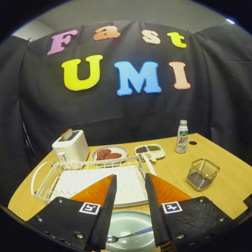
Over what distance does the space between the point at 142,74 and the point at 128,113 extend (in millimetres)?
364

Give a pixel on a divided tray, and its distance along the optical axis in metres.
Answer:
[150,151], 0.591 metres

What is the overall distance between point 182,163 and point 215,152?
24.5 cm

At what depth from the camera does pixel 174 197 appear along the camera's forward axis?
0.074 metres

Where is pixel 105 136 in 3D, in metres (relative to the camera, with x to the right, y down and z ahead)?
(-0.150, 0.084, 0.843)

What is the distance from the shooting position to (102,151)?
2.036ft

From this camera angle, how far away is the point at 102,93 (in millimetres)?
778

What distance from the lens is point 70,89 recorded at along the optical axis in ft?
2.393

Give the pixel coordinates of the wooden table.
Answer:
(221, 189)

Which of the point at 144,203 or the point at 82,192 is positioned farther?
the point at 144,203

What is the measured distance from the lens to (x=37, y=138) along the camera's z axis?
740 millimetres

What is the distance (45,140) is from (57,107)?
0.320 metres

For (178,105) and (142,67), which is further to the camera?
(178,105)

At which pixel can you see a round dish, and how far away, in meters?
(110, 152), 0.634 meters

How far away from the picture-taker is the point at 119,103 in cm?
81.2

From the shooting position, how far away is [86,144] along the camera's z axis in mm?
640

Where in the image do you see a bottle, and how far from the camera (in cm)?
(182,136), 52.0 cm

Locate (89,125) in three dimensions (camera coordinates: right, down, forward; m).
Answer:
(-0.264, -0.006, 0.807)

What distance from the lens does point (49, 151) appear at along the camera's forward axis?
2.556ft

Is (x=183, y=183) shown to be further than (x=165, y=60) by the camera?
No

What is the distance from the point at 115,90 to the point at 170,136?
2.058ft

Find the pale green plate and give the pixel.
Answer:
(130,221)
